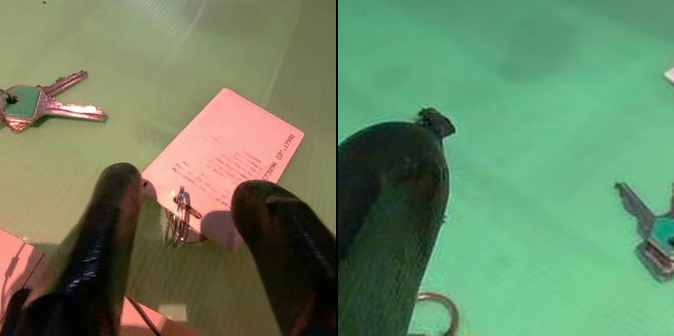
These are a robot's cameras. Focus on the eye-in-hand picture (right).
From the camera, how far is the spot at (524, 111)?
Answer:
~33.8 centimetres
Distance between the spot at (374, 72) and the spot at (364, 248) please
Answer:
~30.6 centimetres
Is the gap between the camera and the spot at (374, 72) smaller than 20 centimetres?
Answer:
no
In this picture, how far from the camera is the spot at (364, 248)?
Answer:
~7.4 centimetres
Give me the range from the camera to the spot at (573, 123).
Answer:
~32.9 centimetres
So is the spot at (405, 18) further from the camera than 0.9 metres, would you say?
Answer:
no
